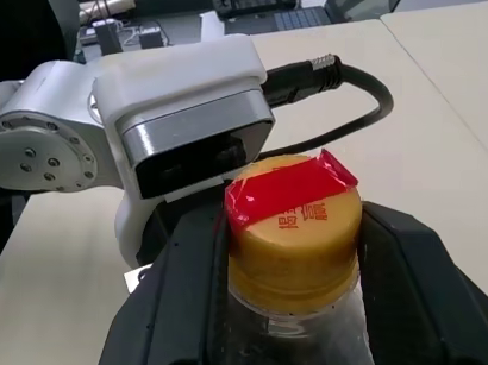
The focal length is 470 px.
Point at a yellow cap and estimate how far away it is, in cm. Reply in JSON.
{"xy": [293, 263], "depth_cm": 8.6}
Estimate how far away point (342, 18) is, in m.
1.054
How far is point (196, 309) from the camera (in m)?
0.064
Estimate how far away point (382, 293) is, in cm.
8.0
